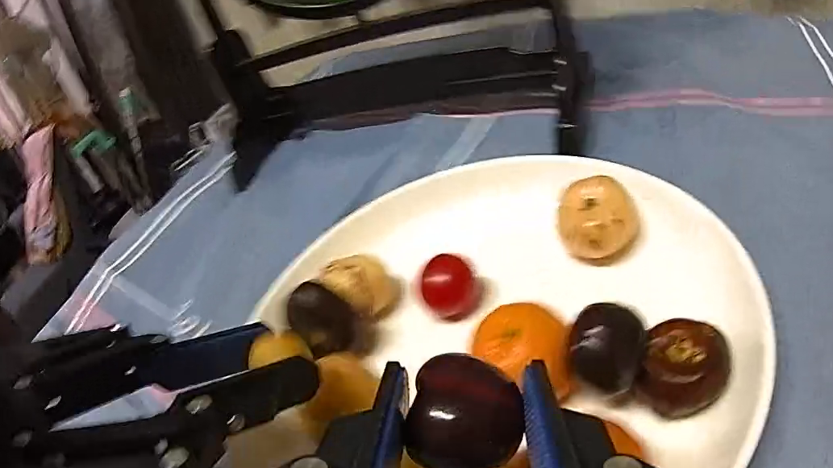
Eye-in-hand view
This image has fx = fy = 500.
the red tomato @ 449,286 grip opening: 29 mm
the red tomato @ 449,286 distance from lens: 245 mm
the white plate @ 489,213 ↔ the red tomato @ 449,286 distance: 71 mm
